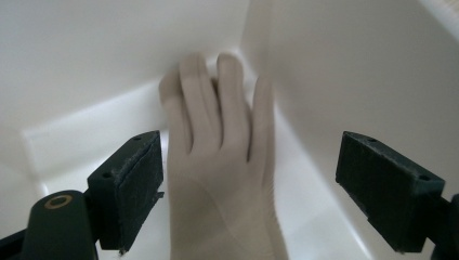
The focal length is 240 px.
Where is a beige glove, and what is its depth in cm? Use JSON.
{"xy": [220, 160], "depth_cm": 19.3}
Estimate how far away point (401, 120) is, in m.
0.14
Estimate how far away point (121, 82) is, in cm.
20.9
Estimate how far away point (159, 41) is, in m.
0.20
